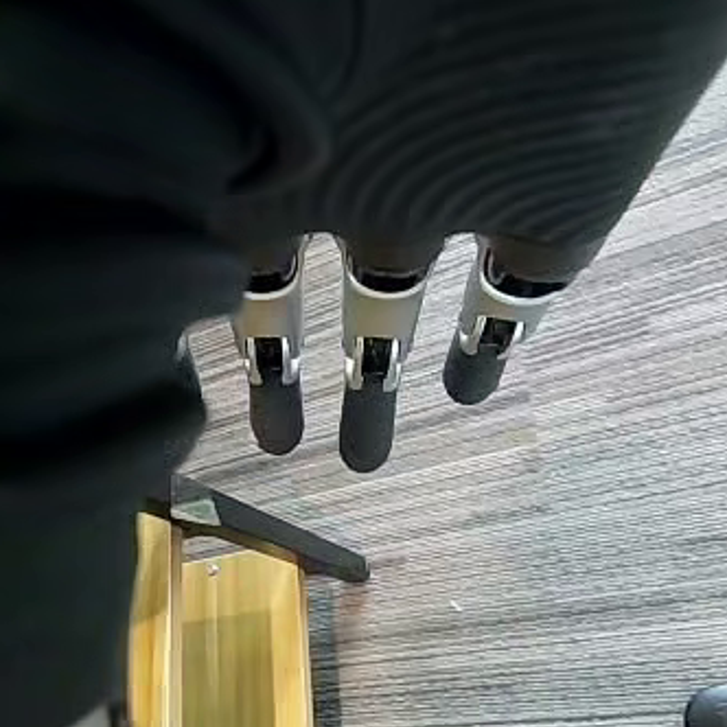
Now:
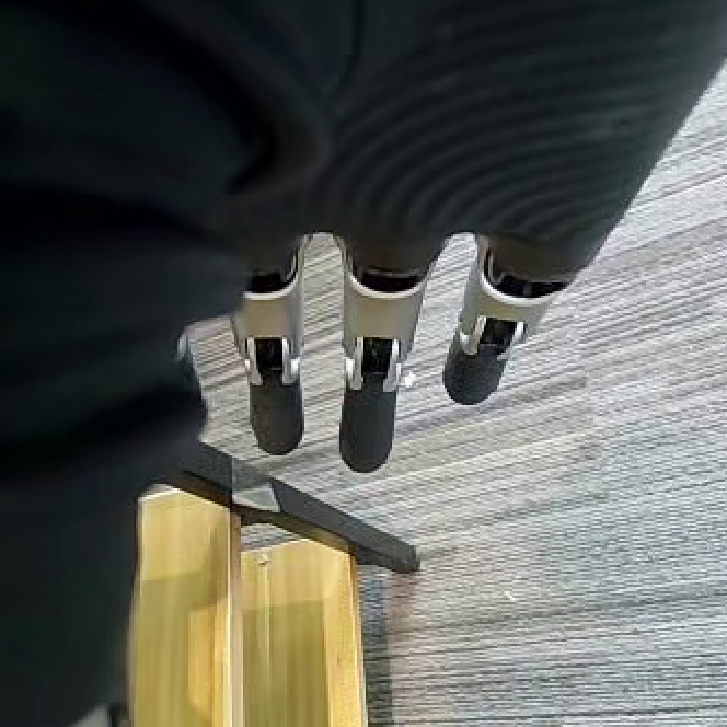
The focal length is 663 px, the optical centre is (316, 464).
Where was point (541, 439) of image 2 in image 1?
[487, 451]
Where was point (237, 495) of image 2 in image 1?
[176, 510]
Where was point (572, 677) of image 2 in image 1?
[514, 685]
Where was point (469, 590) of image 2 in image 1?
[417, 599]
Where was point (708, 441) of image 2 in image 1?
[643, 456]
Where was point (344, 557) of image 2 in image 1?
[292, 567]
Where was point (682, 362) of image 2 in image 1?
[619, 379]
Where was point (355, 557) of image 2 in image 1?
[303, 567]
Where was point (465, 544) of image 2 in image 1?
[413, 554]
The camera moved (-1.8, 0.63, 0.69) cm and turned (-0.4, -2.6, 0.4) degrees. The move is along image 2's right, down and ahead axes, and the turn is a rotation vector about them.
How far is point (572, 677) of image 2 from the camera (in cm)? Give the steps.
Match in image 1: (514, 685)
Lens distortion: small
With the camera's turn undone = (514, 685) rotated by (0.4, 2.6, -0.4) degrees = (548, 682)
Disparity in x = 548 − 572 = -24 px
Pixels from centre = 548 − 316 = 232 px
Depth = (focal length × move right − pixels from centre × move ahead) ÷ disparity = (663 × (-1.8) − 232 × 0.69) ÷ (-24) = (-1193.4 − 160.08) ÷ (-24) = -1353.48 ÷ (-24) = 56.4 cm
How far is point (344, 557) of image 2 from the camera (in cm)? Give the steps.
Match in image 1: (292, 567)
Lens distortion: small
With the camera's turn undone = (292, 567) rotated by (0.4, 2.6, -0.4) degrees = (323, 562)
Disparity in x = 323 − 344 = -21 px
Pixels from centre = 323 − 316 = 7 px
Depth = (focal length × move right − pixels from centre × move ahead) ÷ disparity = (663 × (-1.8) − 7 × 0.69) ÷ (-21) = (-1193.4 − 4.83) ÷ (-21) = -1198.23 ÷ (-21) = 57.1 cm
